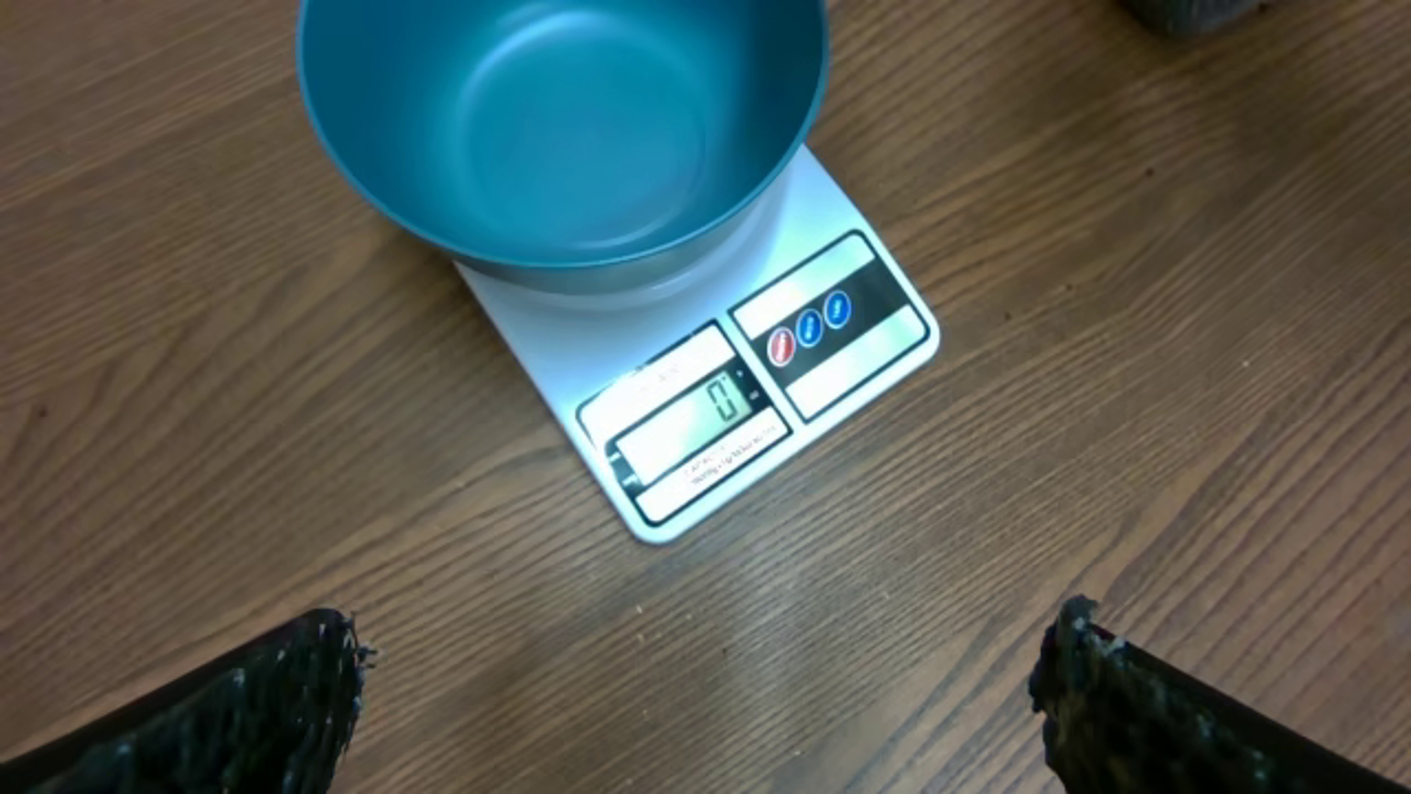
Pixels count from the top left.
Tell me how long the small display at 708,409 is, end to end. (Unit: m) close to 0.05 m
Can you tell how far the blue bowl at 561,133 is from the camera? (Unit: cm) That's 29 cm.
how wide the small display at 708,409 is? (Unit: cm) Roughly 2 cm.
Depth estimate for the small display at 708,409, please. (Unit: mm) 282 mm or so.
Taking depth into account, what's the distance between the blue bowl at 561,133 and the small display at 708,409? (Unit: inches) Just about 5 in.
